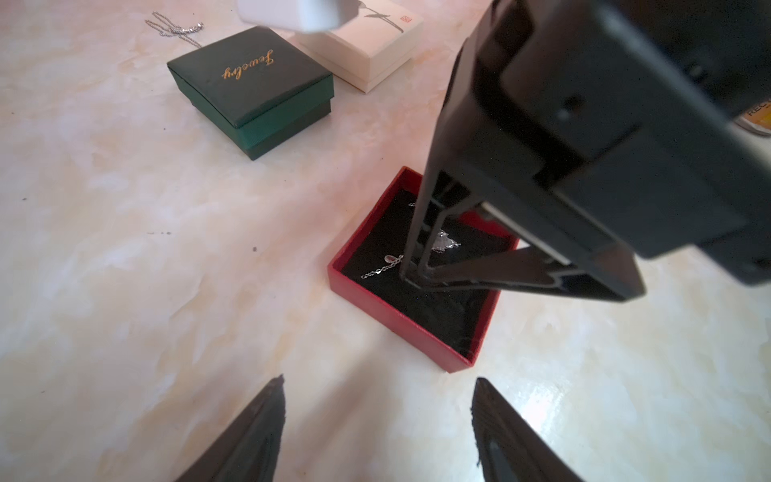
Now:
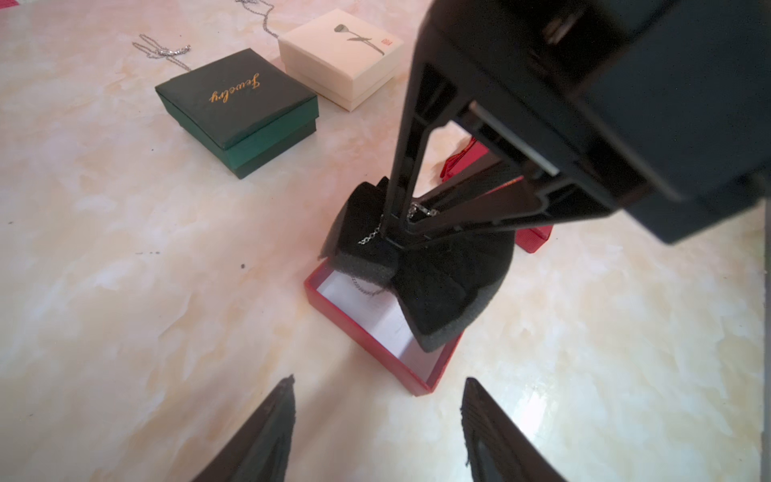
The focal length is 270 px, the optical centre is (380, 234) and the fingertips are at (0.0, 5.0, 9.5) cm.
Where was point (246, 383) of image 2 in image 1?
[256, 370]
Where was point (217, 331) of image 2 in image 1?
[228, 315]
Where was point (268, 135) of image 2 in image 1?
[282, 114]
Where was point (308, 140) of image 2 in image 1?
[323, 122]
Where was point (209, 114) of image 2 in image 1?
[221, 91]
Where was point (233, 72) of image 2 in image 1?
[246, 48]
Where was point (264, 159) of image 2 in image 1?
[277, 140]
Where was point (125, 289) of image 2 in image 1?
[136, 269]
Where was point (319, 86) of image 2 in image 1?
[334, 66]
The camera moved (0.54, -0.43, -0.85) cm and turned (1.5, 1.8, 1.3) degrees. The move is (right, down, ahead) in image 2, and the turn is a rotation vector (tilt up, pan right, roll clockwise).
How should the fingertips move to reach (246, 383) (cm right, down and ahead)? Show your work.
Same point in image 1: (256, 370)
Lens distortion: small
Without the rotation = (256, 370) rotated by (-1.5, -1.8, -1.3) degrees = (247, 384)
Parallax in x = 247 - 246 = 1 px, too small to triangulate
Depth: about 14.4 cm
Right of the camera: about -7.2 cm
Down from the camera: about 7.4 cm
From the fingertips = (right, down, depth) - fingertips = (-7.2, 7.4, 14.4) - (0.0, 5.0, 9.5) = (-7.2, 2.4, 4.9) cm
If I closed now, would that point be between the fingertips? no
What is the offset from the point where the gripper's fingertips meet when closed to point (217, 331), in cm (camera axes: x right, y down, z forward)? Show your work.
Same point in image 1: (228, 315)
Lens distortion: small
Without the rotation = (228, 315) rotated by (-1.5, -1.8, -1.3) degrees = (217, 328)
Parallax in y = 328 - 331 = -3 px, too small to triangulate
Depth: about 15.5 cm
Right of the camera: about -9.4 cm
Down from the camera: about 5.2 cm
From the fingertips = (right, down, depth) - fingertips = (-9.4, 5.2, 15.5) - (0.0, 5.0, 9.5) = (-9.4, 0.2, 6.0) cm
If I closed now, would that point be between the fingertips? no
